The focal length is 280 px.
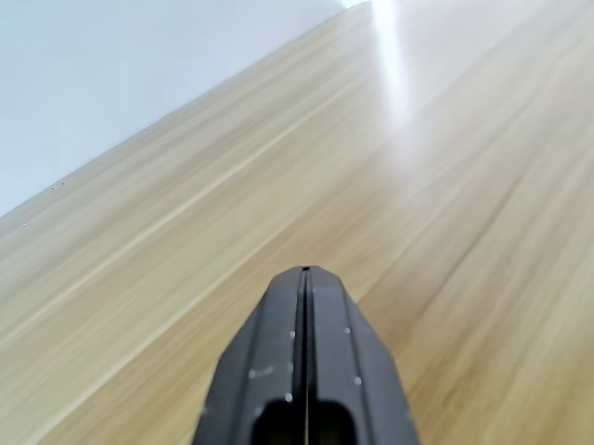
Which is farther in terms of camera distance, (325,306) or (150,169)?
(150,169)

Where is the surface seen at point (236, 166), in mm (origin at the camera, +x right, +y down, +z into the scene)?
(-69, -79, 295)

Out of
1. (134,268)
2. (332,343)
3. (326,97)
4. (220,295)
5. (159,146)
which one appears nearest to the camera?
(332,343)

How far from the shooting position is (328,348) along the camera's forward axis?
61 millimetres

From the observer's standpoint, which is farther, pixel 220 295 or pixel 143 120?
pixel 143 120

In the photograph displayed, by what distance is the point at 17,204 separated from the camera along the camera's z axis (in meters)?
0.462

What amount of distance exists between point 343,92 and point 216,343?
0.306m

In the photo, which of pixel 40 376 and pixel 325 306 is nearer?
pixel 325 306

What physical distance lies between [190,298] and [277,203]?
9.3 centimetres

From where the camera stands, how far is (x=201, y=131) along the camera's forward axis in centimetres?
42.2

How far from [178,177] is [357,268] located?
0.269 meters

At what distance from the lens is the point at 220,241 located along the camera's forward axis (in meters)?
0.208

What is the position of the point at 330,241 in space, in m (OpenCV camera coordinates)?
(0.017, 0.000, 0.166)

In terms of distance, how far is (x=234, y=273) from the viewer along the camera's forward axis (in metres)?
0.177

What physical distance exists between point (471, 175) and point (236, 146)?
0.257 meters

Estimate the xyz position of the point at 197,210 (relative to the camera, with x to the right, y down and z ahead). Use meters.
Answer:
(-0.095, -0.028, 0.255)

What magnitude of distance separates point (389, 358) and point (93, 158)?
61.4 cm

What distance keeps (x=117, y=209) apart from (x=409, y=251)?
0.331m

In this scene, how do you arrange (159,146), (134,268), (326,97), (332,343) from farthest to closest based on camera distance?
(159,146) → (326,97) → (134,268) → (332,343)

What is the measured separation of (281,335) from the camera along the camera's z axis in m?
0.064

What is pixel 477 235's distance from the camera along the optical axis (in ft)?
0.442

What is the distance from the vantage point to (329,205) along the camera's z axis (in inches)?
7.53

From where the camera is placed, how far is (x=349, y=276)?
0.143m
